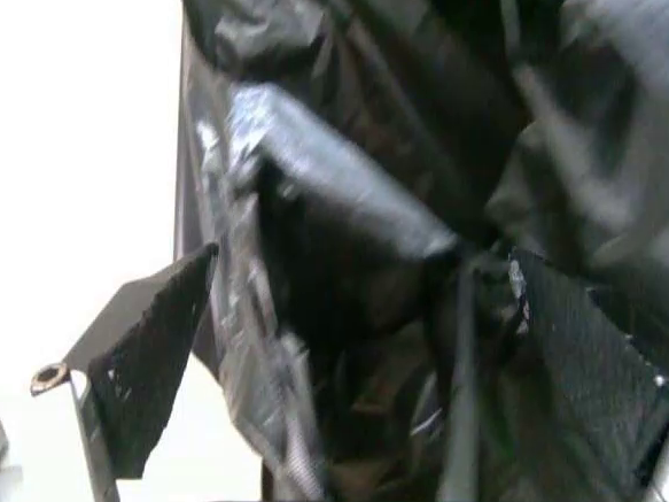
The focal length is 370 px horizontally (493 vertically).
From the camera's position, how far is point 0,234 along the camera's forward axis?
21.5 centimetres

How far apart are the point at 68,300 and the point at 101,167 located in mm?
67

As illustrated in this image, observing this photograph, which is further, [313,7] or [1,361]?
[1,361]

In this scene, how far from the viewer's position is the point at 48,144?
21.2 cm

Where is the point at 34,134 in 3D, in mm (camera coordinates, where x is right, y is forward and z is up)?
(-171, 210, 50)

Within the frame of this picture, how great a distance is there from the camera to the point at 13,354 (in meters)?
0.227

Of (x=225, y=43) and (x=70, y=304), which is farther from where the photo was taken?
(x=70, y=304)

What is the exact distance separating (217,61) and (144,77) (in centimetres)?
5.4

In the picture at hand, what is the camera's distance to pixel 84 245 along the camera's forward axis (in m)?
0.225

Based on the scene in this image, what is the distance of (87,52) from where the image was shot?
0.208m

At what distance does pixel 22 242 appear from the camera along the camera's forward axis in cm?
21.8

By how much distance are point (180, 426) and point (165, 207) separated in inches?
4.61

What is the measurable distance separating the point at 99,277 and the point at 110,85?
88 millimetres

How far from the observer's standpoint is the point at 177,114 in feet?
0.733

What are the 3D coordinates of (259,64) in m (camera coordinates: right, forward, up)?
(-0.039, 0.194, 0.073)

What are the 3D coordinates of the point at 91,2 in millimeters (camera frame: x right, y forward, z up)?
(-135, 205, 104)

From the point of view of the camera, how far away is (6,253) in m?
0.217

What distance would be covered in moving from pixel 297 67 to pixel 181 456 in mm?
215

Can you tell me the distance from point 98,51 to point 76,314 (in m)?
0.120

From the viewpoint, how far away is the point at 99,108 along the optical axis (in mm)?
214
